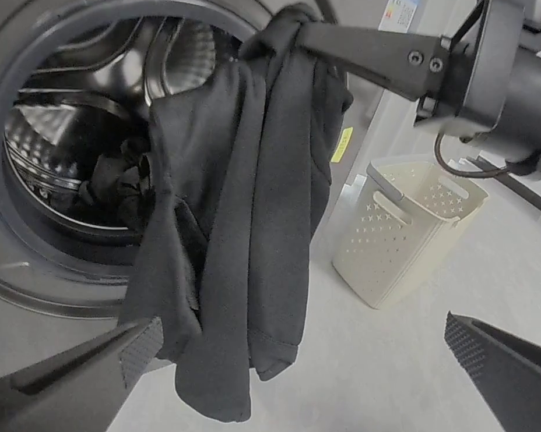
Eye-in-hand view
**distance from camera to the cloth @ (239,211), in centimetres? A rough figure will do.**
About 17 cm from the camera.

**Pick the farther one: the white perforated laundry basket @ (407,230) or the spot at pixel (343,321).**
the spot at pixel (343,321)

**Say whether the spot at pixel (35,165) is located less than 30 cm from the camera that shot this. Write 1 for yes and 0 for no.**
0

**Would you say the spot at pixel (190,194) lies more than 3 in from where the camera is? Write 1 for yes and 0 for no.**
1

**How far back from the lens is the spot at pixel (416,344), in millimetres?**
Its depth is about 750 mm.

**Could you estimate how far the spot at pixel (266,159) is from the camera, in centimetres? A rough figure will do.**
I'd estimate 17 cm.

